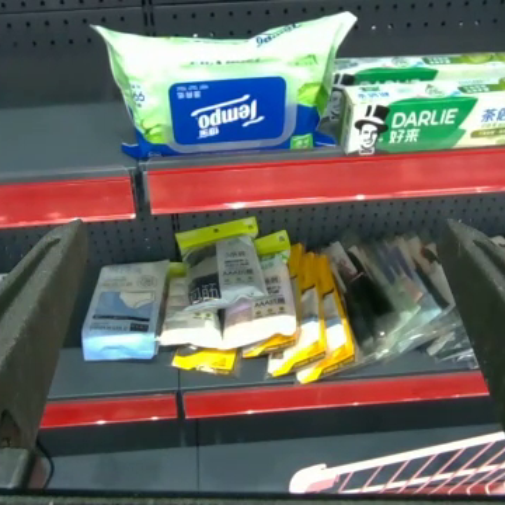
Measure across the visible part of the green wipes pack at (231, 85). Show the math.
Real size ≈ 16.8 cm
Edge pixels: (122, 92), (330, 80)
Size in pixels = √((330 - 122)² + (92 - 80)²) = 208 px
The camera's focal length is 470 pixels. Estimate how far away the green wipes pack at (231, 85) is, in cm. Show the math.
Distance = focal length · real size / size in pixels = 470 · 16.8 / 208 = 38.0 cm
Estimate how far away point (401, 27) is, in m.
0.632
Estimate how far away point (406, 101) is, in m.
0.383
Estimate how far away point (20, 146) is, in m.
0.448
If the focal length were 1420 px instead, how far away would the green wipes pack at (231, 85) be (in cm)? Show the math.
Distance = focal length · real size / size in pixels = 1420 · 16.8 / 208 = 114.7 cm
